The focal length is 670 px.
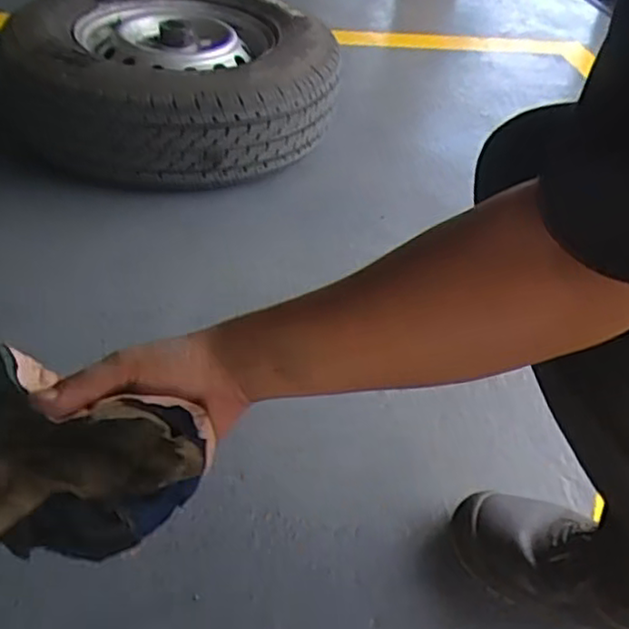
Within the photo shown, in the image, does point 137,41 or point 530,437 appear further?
point 137,41

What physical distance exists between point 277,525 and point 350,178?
751 millimetres

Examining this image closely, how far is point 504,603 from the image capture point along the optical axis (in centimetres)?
69.1

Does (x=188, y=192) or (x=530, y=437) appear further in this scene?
(x=188, y=192)

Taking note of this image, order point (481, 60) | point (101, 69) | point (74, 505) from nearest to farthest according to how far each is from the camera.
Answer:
point (74, 505)
point (101, 69)
point (481, 60)

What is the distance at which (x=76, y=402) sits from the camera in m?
0.413

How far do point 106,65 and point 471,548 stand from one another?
3.050ft

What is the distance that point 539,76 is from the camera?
1.675 meters

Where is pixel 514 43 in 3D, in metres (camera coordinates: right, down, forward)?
(0.566, -0.769, 1.874)

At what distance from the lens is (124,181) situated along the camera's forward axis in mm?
1151

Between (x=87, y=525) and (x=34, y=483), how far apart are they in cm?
4.2

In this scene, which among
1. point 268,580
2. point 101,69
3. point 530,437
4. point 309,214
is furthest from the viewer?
point 309,214

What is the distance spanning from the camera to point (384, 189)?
1.314 meters

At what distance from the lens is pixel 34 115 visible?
1107 millimetres

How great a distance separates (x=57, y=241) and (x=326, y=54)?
0.601 metres

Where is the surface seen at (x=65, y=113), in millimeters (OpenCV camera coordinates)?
(-413, -335, 1099)

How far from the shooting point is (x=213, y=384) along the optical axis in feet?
1.468

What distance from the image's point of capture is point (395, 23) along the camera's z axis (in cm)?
224.1

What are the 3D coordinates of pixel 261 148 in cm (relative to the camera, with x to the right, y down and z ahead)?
(-9.2, -29.2, 116.6)

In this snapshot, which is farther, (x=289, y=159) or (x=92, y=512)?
(x=289, y=159)

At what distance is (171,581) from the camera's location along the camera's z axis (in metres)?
0.674

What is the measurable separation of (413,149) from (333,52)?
0.838 ft

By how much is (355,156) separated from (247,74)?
0.951 ft
